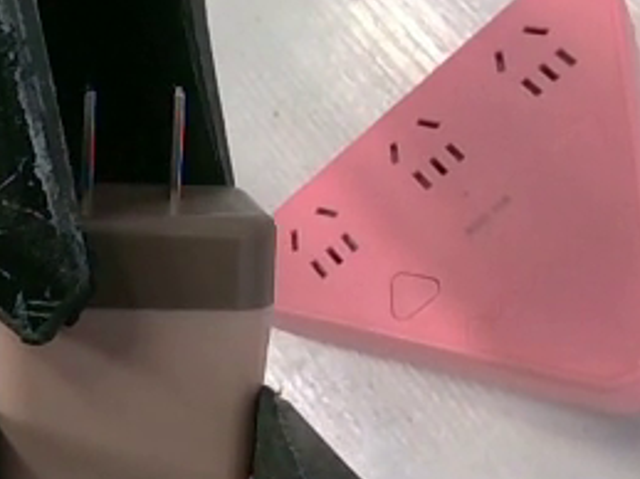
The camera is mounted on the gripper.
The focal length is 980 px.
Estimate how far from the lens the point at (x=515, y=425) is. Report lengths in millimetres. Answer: About 318 millimetres
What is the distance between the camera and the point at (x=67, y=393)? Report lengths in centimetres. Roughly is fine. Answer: About 13 centimetres
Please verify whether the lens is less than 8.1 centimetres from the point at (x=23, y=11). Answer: No
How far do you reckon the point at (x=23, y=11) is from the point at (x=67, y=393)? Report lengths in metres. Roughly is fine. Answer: About 0.05 metres
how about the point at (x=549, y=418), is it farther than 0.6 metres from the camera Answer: No
